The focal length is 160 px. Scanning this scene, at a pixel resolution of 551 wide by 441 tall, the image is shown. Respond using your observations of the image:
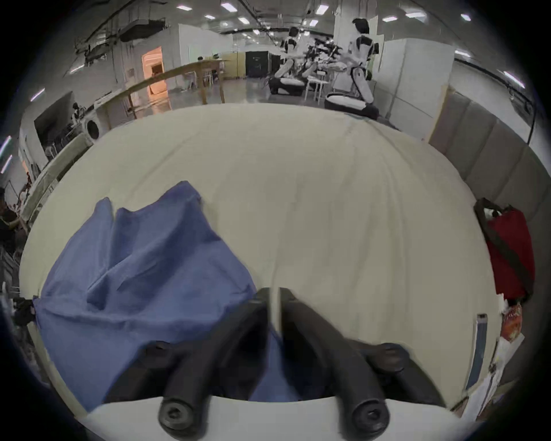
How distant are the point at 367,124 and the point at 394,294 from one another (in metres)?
0.616

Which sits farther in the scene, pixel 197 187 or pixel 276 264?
pixel 197 187

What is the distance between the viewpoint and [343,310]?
0.419 feet

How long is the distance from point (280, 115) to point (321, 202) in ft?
1.284

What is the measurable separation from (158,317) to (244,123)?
0.456 meters

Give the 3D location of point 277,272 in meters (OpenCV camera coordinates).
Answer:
(0.002, 0.050, 0.150)

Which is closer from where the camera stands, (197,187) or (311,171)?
(197,187)

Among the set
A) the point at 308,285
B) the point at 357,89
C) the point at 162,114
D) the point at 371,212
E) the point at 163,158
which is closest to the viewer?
the point at 308,285

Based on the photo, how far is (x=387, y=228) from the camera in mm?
187

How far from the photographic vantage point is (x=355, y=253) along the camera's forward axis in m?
0.164

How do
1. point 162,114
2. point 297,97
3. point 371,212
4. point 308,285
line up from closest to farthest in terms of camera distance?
point 308,285 → point 371,212 → point 162,114 → point 297,97

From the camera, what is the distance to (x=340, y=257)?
0.161 m

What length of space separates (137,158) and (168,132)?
14.8cm

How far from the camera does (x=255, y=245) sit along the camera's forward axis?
0.167 metres

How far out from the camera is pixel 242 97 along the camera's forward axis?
102.88 inches

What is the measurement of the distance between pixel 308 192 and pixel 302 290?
133 millimetres

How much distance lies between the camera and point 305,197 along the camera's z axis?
214 mm

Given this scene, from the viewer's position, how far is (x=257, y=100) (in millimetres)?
2368

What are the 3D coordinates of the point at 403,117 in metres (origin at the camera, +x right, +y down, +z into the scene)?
(1.966, -1.590, 1.651)

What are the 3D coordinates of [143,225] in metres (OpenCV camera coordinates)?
(-0.150, 0.006, 0.146)

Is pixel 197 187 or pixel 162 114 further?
pixel 162 114

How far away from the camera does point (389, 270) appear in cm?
15.1

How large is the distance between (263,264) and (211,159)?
0.718 ft
